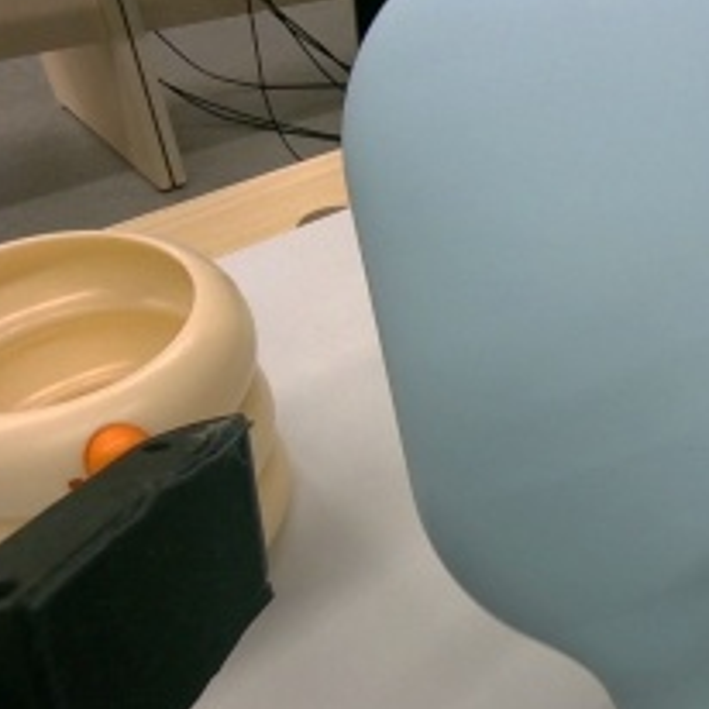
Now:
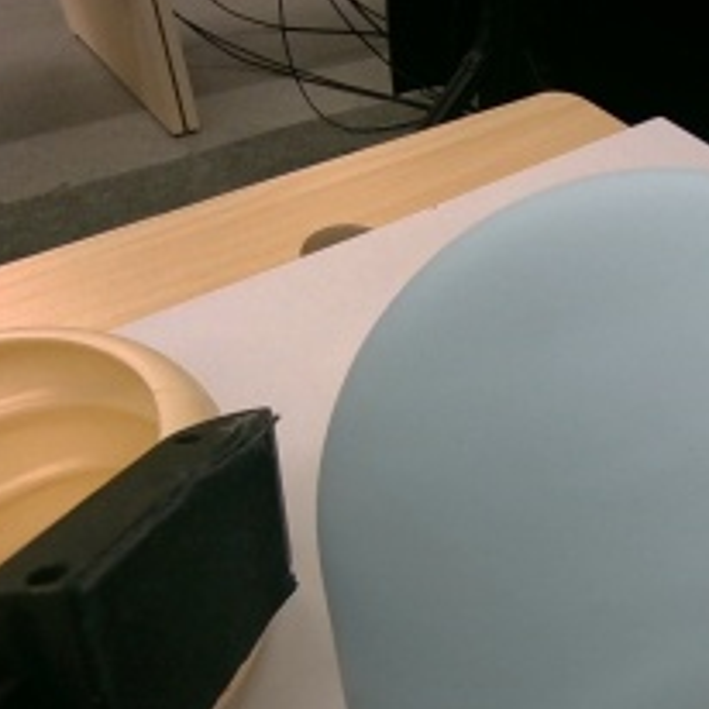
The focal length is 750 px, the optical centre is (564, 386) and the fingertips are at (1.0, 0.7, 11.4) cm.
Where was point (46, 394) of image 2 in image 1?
[100, 295]
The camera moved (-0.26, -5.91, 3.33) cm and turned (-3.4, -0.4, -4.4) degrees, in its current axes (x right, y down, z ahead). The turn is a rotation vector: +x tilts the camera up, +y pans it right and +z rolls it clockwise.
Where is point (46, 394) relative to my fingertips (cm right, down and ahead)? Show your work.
Match in image 1: (100, 295)
Lens distortion: small
Without the rotation = (100, 295) rotated by (3.4, 0.4, 4.4) degrees = (113, 214)
Parallax in y = 214 - 394 = -180 px
Pixels from centre = 214 - 386 = -172 px
Depth = (focal length · move down - pixels from centre · move ahead) / parallax = (750 · (-5.91) - (-172) · 3.33) / (-180) = (-4432.5 - (-572.76)) / (-180) = -3859.74 / (-180) = 21.4 cm
Right of the camera ≈ -15.0 cm
Down from the camera ≈ 0.2 cm
From the fingertips = (right, down, depth) - fingertips = (-15.0, 0.2, 21.4) - (1.0, 0.7, 11.4) = (-16.0, -0.5, 10.0) cm
Is that point where the fingertips would close? no
